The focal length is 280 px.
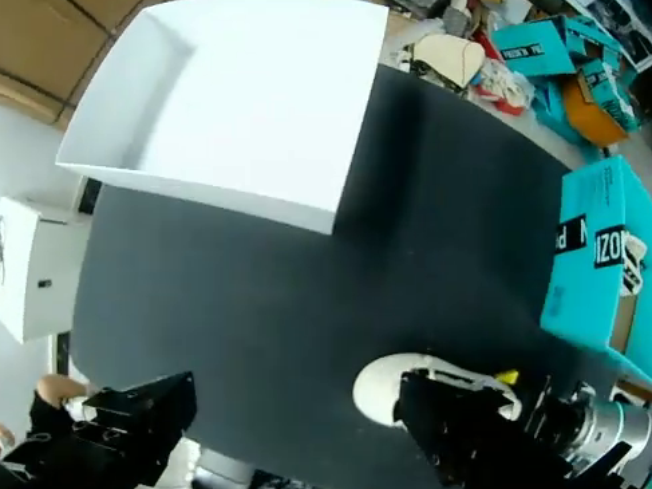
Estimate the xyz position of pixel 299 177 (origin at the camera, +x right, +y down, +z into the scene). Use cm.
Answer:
(-3.5, -9.1, 37.5)

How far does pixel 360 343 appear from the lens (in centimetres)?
35.7

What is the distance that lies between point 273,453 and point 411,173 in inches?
18.11

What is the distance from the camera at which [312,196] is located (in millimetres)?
373

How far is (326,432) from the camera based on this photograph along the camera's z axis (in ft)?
1.13

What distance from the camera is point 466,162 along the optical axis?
38.2 centimetres

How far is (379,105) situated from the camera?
0.39 meters

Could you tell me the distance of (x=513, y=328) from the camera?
14.16 inches

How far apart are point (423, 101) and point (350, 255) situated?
0.901ft

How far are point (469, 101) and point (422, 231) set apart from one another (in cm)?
26.1

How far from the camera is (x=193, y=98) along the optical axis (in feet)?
1.27

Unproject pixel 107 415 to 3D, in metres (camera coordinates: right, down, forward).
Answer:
(-0.064, 0.049, 0.053)

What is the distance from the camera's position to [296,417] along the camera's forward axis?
0.34m

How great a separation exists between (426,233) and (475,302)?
0.12 metres

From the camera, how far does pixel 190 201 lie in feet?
1.22

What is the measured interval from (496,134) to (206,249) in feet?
1.61

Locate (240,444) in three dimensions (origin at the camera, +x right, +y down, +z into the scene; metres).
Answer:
(-0.125, 0.303, 0.340)

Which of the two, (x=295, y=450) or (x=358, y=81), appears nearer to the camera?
(x=295, y=450)

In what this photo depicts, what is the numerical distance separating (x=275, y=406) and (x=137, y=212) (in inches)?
14.27
